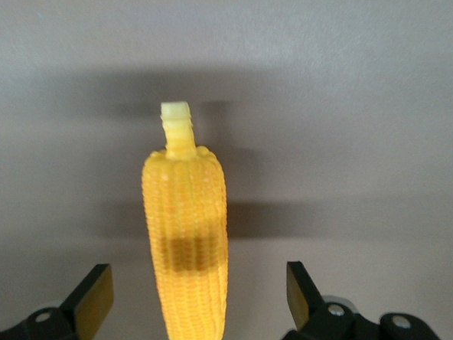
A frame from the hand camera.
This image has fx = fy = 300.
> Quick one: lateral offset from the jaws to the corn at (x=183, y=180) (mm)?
10 to the left
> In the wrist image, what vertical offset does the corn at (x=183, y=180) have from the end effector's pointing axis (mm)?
46 up
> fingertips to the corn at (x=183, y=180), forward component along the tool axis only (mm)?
11
